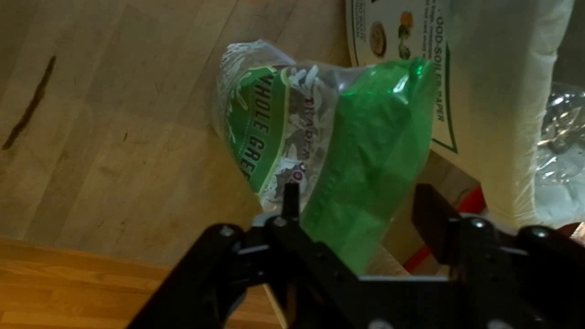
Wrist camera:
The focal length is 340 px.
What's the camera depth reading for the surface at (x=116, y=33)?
25.5 centimeters
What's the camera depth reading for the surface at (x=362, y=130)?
14.4 centimeters
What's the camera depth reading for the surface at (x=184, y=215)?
34.5 centimeters
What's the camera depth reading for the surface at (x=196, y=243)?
10.9 centimeters
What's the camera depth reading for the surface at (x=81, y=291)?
134.0 centimeters
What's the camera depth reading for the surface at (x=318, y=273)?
8.9 centimeters
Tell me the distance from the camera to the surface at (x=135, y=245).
33.7 centimeters
